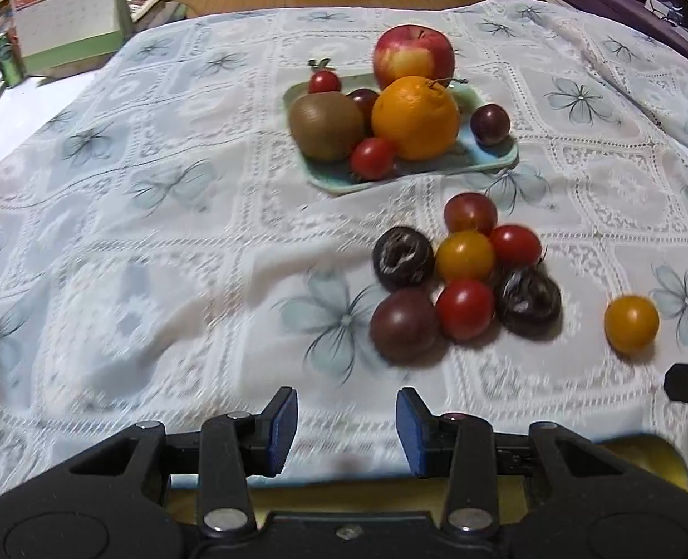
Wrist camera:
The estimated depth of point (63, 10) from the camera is 0.542 m.
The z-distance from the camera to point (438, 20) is 0.537 m.
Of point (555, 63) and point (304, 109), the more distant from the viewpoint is point (555, 63).
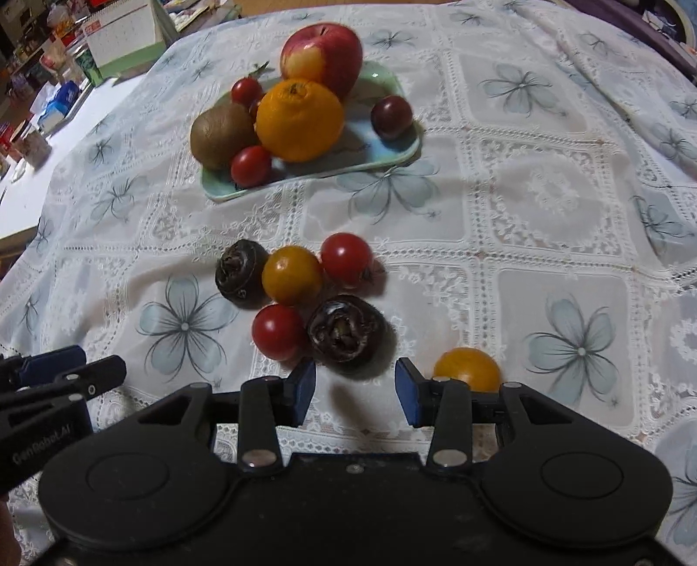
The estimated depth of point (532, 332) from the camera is 0.180 m.
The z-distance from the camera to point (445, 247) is 0.208 m.
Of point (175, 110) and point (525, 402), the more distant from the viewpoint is point (175, 110).
